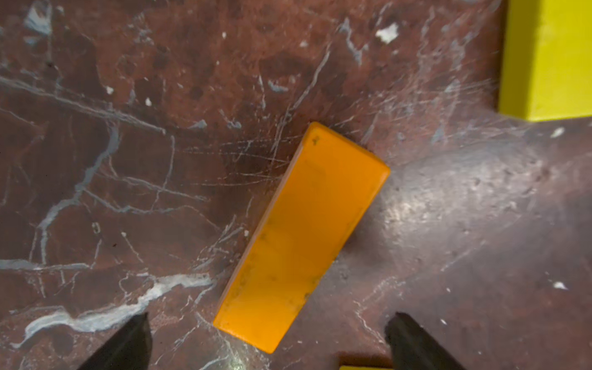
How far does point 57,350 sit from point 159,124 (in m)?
0.137

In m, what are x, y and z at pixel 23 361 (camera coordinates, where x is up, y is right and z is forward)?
(-0.092, -0.153, 0.149)

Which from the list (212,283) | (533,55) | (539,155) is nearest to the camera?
(533,55)

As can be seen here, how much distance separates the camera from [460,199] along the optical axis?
4.37 inches

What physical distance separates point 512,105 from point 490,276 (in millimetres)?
65

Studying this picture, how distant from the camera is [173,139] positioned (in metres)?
0.105

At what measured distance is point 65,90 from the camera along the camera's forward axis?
9.9 cm

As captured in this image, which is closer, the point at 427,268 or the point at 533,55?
the point at 533,55

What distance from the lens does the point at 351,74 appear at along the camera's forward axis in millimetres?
97

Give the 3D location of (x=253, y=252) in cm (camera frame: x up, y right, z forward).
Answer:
(-2.3, -1.6, 10.5)

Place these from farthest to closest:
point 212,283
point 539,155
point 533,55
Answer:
point 212,283 > point 539,155 > point 533,55

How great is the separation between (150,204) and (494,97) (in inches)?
5.25

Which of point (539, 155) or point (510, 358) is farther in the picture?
point (510, 358)

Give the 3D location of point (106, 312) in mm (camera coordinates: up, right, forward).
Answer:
(-59, -95, 135)

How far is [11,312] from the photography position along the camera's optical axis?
13.7 cm

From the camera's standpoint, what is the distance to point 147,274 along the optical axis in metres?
0.127

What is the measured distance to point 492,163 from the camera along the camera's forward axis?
0.349 feet

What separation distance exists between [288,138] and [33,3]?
0.103 metres

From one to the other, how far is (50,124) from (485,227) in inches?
6.90

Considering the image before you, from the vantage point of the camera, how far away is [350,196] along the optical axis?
0.318 ft

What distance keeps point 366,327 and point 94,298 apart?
0.427 feet

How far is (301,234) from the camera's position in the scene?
10.2 centimetres
